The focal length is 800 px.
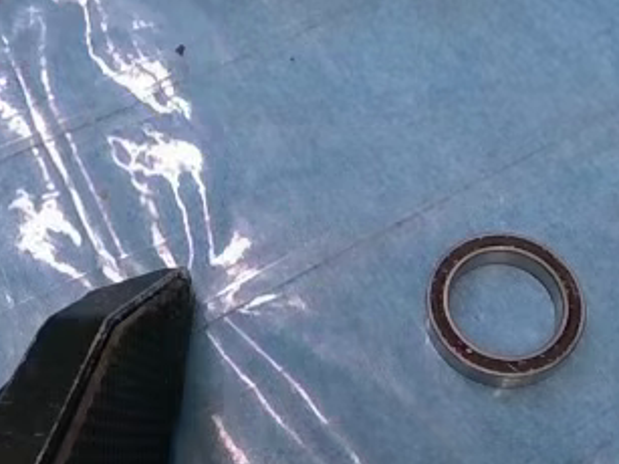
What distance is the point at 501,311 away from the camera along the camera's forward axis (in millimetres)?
105

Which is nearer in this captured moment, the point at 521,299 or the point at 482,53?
the point at 521,299

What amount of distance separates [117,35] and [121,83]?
0.011m

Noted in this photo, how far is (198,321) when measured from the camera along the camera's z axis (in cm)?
10.7

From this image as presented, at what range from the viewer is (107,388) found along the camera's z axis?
73 mm

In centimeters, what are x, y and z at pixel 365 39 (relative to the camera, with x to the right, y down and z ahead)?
(1.0, -3.2, 13.1)

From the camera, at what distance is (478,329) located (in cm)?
10.4

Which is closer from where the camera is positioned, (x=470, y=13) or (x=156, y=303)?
(x=156, y=303)

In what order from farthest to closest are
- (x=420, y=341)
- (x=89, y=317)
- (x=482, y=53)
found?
(x=482, y=53), (x=420, y=341), (x=89, y=317)

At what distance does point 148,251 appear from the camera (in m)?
0.113

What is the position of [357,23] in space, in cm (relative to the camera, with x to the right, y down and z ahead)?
(0.8, -3.5, 13.3)

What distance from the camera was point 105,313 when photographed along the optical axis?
8.1 cm

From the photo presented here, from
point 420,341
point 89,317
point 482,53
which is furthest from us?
point 482,53

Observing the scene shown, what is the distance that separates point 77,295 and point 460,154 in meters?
0.059

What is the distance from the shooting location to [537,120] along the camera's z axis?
0.397 ft

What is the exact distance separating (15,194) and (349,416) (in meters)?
0.060

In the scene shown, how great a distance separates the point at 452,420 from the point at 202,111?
0.200 ft

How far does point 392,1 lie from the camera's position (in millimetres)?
135

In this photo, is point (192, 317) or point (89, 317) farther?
point (192, 317)

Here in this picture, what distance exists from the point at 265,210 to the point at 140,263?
19mm

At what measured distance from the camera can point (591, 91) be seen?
123 millimetres

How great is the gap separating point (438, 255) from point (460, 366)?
0.017 m

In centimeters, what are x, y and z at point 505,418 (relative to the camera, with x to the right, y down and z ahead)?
(2.5, 2.4, 9.8)
